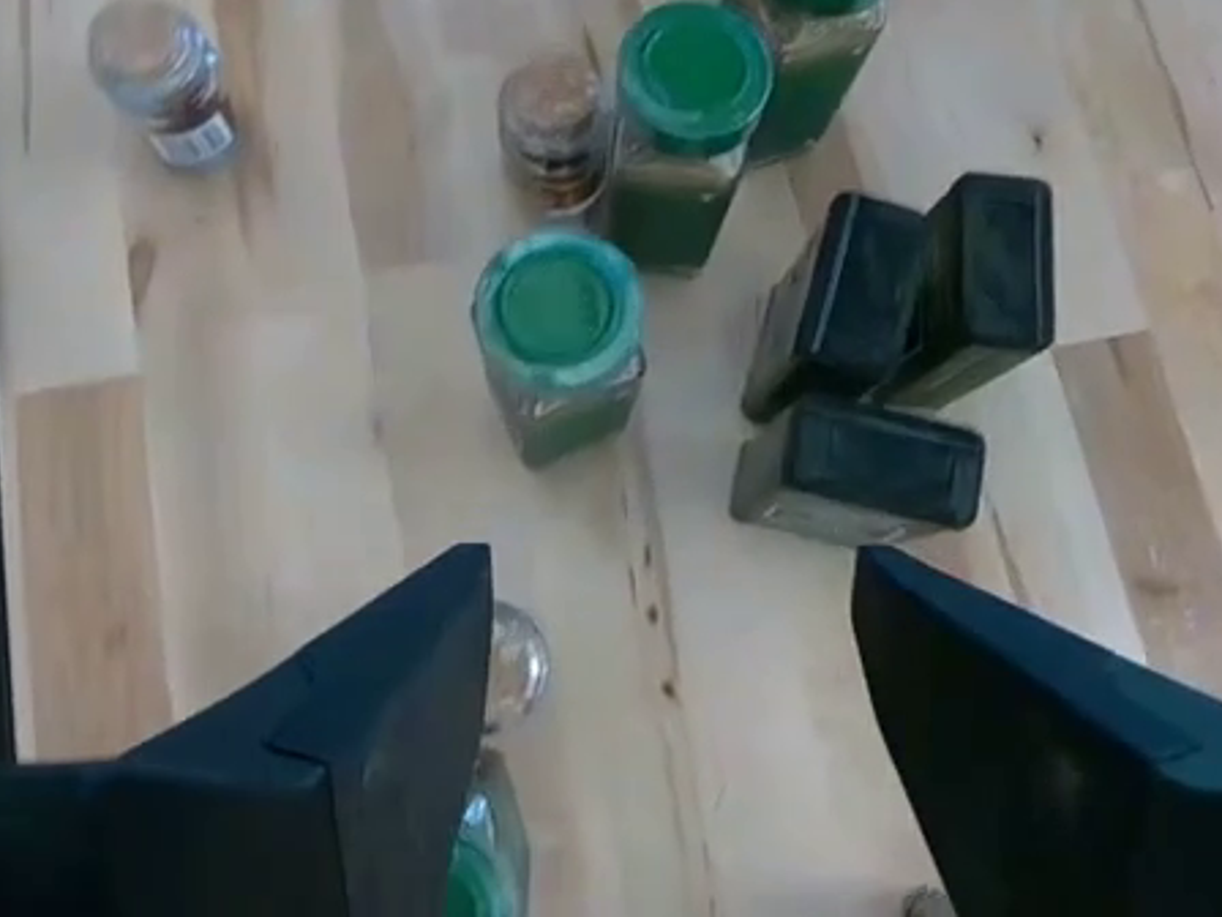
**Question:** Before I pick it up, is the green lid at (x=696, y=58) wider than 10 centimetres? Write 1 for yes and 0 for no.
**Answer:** 0

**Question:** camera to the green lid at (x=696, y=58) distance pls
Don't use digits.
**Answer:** Twenty-five centimetres

